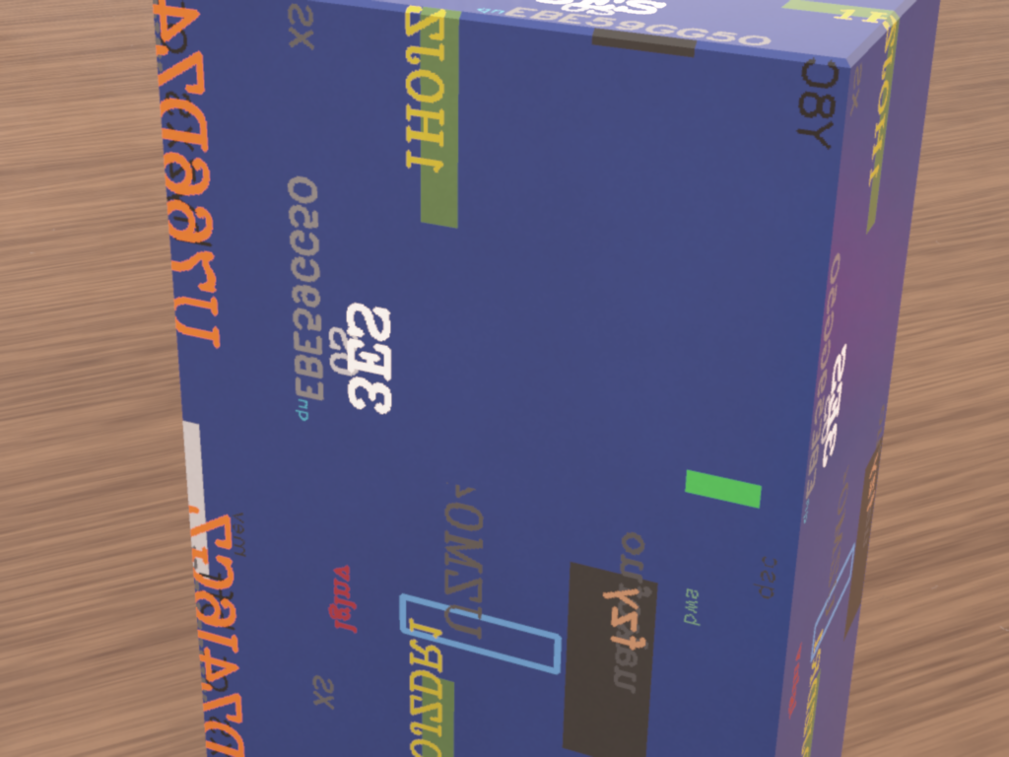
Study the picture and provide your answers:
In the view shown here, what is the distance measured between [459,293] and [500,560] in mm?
40

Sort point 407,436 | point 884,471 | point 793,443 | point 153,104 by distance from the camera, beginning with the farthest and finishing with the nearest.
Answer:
point 153,104 > point 884,471 > point 407,436 > point 793,443

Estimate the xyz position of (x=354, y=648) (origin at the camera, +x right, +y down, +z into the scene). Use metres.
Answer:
(-0.023, 0.041, 0.254)

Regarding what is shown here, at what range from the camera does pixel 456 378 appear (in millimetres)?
227

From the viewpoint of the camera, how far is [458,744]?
253 mm

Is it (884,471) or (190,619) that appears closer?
(190,619)

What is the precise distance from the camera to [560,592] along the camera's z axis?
0.234m

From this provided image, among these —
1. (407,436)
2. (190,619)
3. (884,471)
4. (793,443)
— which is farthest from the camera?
(884,471)

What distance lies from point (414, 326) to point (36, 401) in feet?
0.904

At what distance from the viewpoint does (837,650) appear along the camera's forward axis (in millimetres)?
266

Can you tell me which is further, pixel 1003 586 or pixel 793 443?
pixel 1003 586

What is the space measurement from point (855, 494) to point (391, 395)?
0.073 m

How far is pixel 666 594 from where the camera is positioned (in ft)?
0.744

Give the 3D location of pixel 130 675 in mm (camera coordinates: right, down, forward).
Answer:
(-80, 63, 358)

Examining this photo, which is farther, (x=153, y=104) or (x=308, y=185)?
(x=153, y=104)

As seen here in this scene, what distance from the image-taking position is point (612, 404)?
218mm

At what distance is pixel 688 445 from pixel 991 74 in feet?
2.128

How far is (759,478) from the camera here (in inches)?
8.42

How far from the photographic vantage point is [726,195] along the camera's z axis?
0.201 meters

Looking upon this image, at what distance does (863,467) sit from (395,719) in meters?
0.081

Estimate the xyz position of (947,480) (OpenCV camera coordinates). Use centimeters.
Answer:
(11.7, 2.7, 44.2)

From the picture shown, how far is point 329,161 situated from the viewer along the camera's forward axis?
0.221m

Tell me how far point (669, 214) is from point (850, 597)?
92mm
